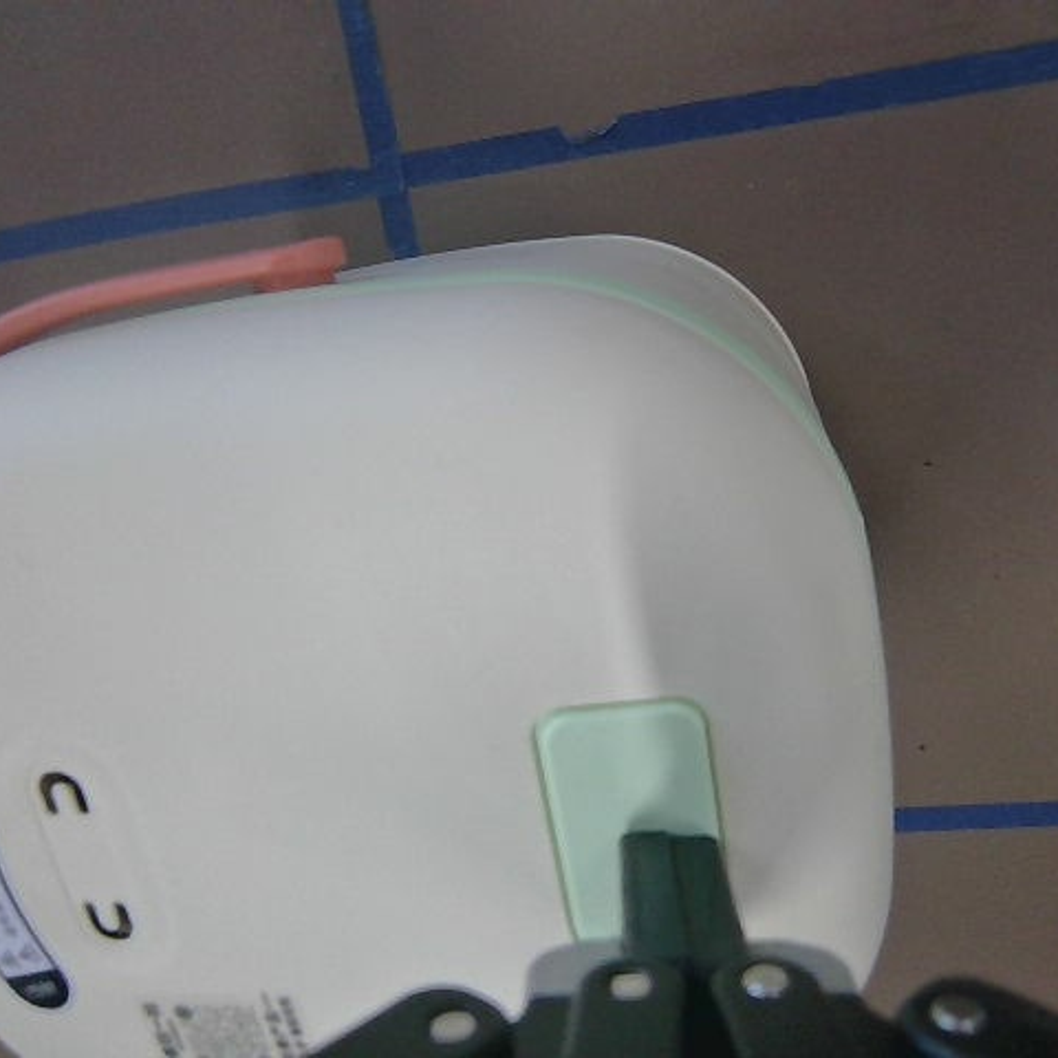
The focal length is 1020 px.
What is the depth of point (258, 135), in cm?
30.7
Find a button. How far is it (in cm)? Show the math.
Pixel: (624, 776)
Edge pixels: (550, 830), (718, 806)
Size in pixels = sqrt((718 - 550)**2 + (830 - 806)**2) = 170 px
Actual size ~ 2.6 cm
Distance from the camera = focal length * actual size / size in pixels = 1020 * 2.6 / 170 = 15.6 cm
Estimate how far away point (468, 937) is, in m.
0.165
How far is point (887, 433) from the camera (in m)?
0.311
